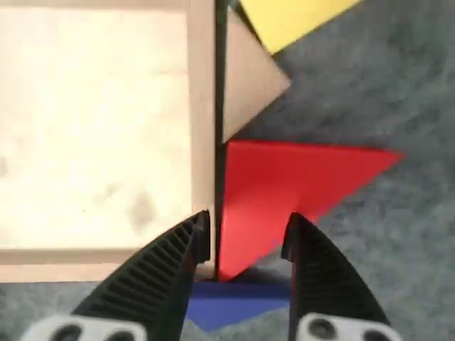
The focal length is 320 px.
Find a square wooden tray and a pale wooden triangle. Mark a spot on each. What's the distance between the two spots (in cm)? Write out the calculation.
Square wooden tray: at (202, 106), depth ≈ 12.4 cm
Pale wooden triangle: at (249, 81), depth ≈ 12.0 cm
Offset in the image plane ≈ 2.0 cm
Depth offset = 12.4 − 12.0 = 0.4 cm
Total distance = √(offset in the image plane² + depth offset²) = √(2.0² + 0.4²) = 2.0 cm
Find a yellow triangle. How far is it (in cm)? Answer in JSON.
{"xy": [291, 21], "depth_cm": 11.3}
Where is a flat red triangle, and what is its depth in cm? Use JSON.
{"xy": [284, 187], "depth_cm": 13.3}
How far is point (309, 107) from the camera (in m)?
0.135
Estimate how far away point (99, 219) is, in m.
0.148
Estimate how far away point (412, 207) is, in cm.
14.8
